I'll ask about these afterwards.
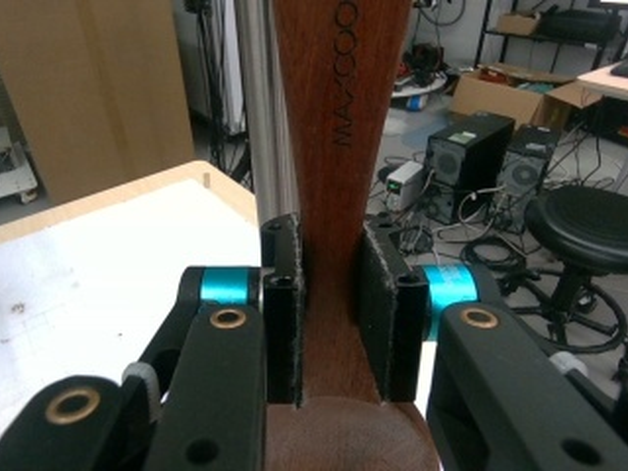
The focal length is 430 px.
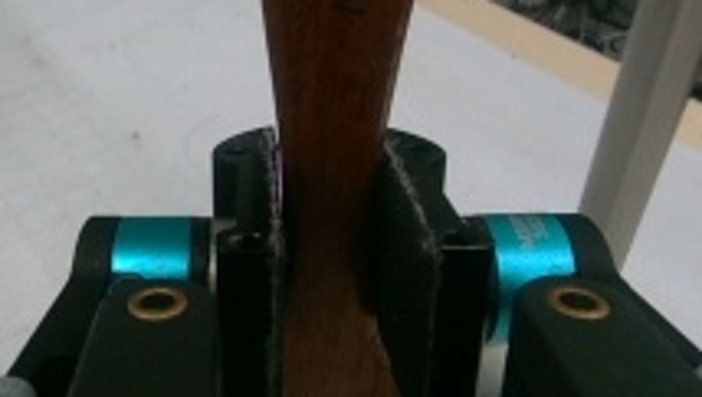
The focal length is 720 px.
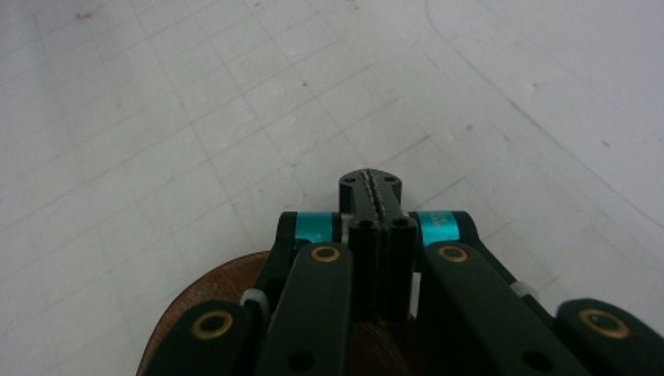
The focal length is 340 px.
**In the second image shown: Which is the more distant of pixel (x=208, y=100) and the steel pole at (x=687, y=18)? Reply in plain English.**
Looks like pixel (x=208, y=100).

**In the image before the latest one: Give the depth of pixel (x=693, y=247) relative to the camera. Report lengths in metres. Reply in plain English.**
Maybe 0.384 metres.

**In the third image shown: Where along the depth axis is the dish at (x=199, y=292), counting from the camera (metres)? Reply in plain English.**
About 0.093 metres.

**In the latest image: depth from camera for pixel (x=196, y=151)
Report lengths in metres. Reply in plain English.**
0.131 metres or so.

